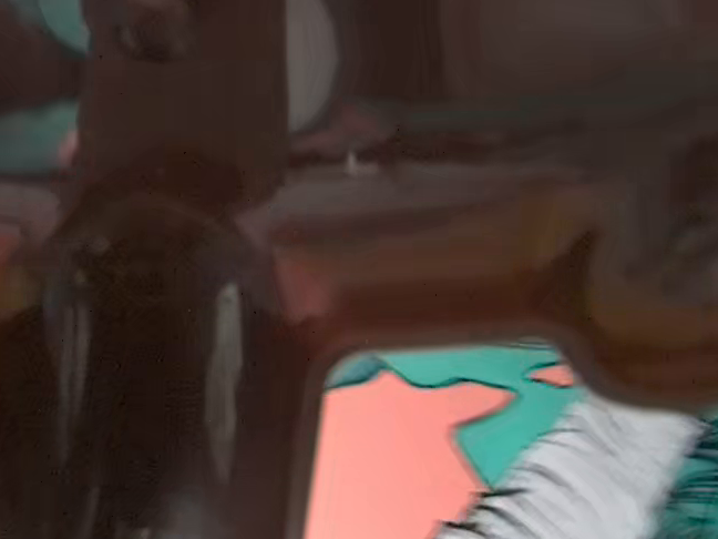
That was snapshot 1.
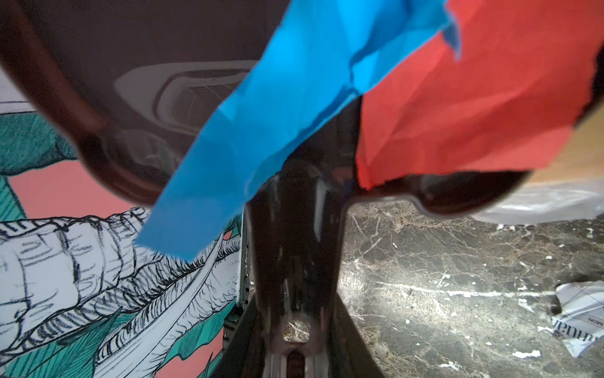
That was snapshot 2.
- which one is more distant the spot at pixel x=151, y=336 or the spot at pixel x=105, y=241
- the spot at pixel x=151, y=336
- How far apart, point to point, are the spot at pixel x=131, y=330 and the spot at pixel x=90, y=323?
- approximately 6.3 centimeters
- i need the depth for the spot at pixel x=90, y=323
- approximately 26.5 centimeters
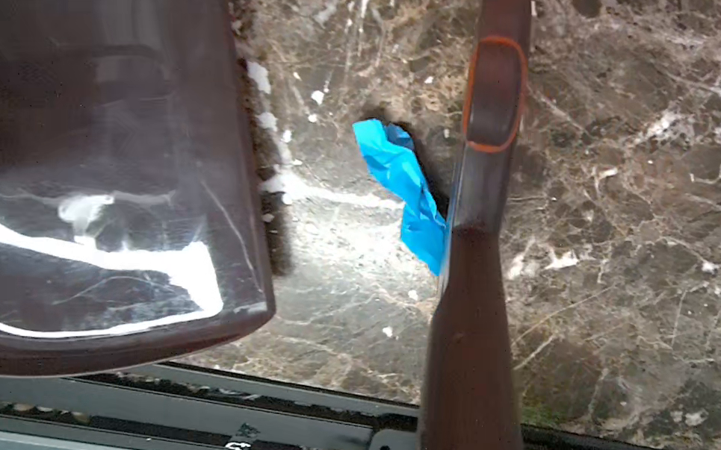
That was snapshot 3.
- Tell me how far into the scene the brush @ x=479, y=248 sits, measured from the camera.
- approximately 14.2 centimeters
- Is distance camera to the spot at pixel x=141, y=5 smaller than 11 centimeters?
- no
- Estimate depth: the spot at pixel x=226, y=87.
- approximately 25.9 centimeters
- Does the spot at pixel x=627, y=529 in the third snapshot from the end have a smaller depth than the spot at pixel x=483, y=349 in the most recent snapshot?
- no
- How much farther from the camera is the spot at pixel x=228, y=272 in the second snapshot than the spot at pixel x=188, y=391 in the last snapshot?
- 18.5 centimeters
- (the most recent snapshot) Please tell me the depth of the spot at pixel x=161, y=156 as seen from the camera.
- approximately 26.8 centimeters
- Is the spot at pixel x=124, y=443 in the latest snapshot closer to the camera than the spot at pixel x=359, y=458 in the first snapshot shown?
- yes
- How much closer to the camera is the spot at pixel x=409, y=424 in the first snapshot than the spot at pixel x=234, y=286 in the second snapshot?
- 10.5 centimeters
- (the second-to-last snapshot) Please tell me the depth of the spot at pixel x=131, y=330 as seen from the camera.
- approximately 31.2 centimeters
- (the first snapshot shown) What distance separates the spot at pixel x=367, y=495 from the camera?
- approximately 41.8 centimeters
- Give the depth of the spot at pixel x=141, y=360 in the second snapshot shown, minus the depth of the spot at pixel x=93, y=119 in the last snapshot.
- 7.1 centimeters
